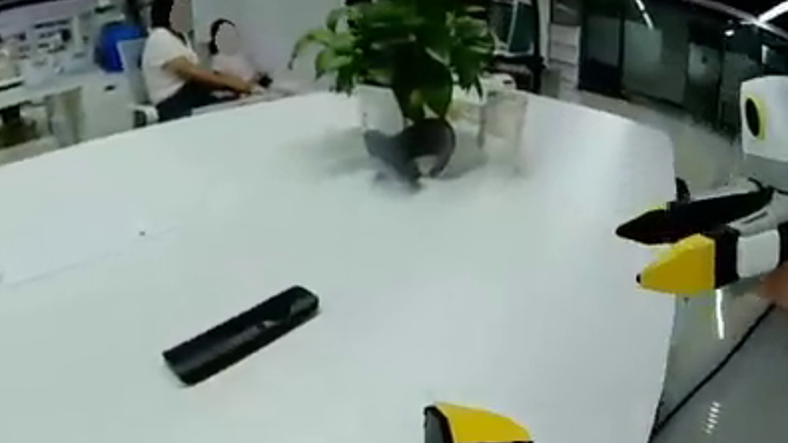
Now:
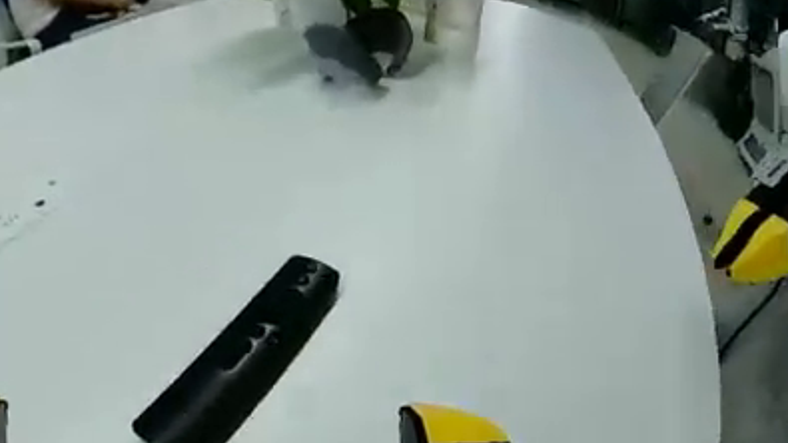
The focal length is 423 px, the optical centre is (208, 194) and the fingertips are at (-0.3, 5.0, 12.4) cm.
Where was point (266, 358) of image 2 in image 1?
[257, 335]
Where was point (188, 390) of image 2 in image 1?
[204, 341]
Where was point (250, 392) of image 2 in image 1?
[241, 351]
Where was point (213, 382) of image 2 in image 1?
[220, 340]
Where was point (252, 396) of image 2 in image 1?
[241, 354]
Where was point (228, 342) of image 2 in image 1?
[237, 323]
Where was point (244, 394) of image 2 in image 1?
[236, 350]
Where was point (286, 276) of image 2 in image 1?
[287, 296]
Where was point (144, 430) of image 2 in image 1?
[170, 356]
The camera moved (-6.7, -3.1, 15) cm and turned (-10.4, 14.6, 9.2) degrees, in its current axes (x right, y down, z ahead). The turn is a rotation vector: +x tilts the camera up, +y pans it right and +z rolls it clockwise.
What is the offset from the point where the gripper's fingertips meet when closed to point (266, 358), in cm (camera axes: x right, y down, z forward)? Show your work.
Same point in image 1: (257, 335)
Lens distortion: small
Without the rotation = (257, 335) rotated by (10.4, -14.6, -9.2) degrees = (164, 253)
Parallax in y = 253 - 358 = -105 px
Pixels from centre = 253 - 194 = 59 px
Depth = (focal length × move down - pixels from centre × move ahead) / parallax = (423 × (-3.1) - 59 × 15) / (-105) = (-1311.3 - 885) / (-105) = -2196.3 / (-105) = 20.9 cm
Right of the camera ≈ 3.0 cm
Down from the camera ≈ 8.6 cm
Offset = (right, down, depth) - fingertips = (3.0, 8.6, 20.9) - (-0.3, 5.0, 12.4) = (3.3, 3.6, 8.5) cm
Between the fingers? no
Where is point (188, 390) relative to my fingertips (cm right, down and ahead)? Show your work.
Same point in image 1: (204, 341)
Lens distortion: small
Without the rotation = (204, 341) rotated by (10.4, -14.6, -9.2) degrees = (114, 269)
Parallax in y = 269 - 390 = -121 px
Pixels from centre = 269 - 194 = 75 px
Depth = (focal length × move down - pixels from centre × move ahead) / parallax = (423 × (-3.1) - 75 × 15) / (-121) = (-1311.3 - 1125) / (-121) = -2436.3 / (-121) = 20.1 cm
Right of the camera ≈ -1.0 cm
Down from the camera ≈ 10.1 cm
Offset = (right, down, depth) - fingertips = (-1.0, 10.1, 20.1) - (-0.3, 5.0, 12.4) = (-0.7, 5.1, 7.7) cm
Between the fingers? no
